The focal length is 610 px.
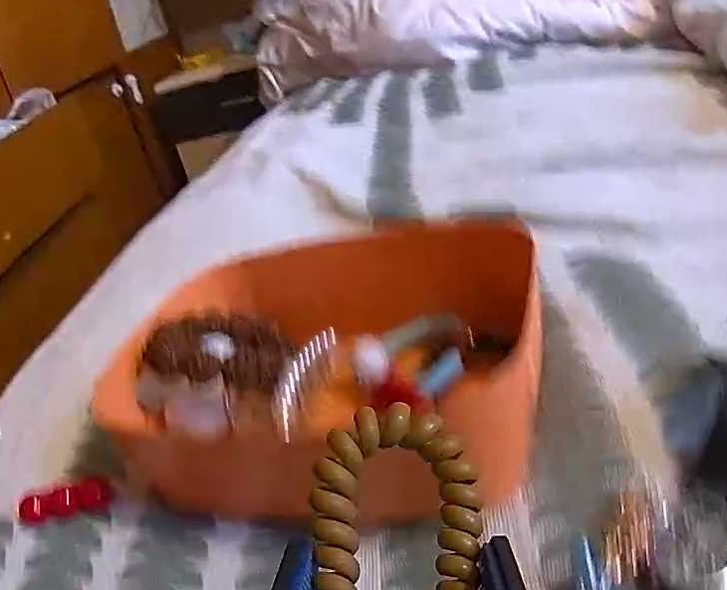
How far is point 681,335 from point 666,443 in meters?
0.076

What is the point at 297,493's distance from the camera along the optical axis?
236mm

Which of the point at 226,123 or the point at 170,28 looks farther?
the point at 170,28

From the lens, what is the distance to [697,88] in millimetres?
670

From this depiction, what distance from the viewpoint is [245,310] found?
0.368m

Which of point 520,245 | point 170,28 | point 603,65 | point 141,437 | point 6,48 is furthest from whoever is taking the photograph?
point 170,28

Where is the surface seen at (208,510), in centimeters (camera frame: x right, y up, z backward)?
(-7.4, -9.9, -27.0)

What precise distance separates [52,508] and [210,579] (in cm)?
10.5

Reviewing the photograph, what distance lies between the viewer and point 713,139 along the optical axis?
478mm

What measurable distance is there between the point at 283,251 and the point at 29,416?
217 mm

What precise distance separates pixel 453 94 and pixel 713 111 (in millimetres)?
335

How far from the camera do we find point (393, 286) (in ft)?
1.113

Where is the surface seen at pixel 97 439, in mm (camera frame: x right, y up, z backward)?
(-162, -81, -340)

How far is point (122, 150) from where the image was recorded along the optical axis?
5.368 feet

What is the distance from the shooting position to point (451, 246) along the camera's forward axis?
1.037 feet

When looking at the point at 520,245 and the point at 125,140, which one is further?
the point at 125,140

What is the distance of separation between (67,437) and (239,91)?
4.640ft

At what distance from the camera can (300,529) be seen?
0.257m

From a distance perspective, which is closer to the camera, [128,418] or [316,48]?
[128,418]

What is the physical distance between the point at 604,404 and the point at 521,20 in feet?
2.682

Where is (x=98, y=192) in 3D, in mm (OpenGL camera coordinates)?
(-607, 254, -1321)

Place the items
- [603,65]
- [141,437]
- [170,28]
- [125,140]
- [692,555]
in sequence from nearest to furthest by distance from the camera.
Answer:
[692,555], [141,437], [603,65], [125,140], [170,28]

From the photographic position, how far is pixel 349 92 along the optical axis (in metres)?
0.914
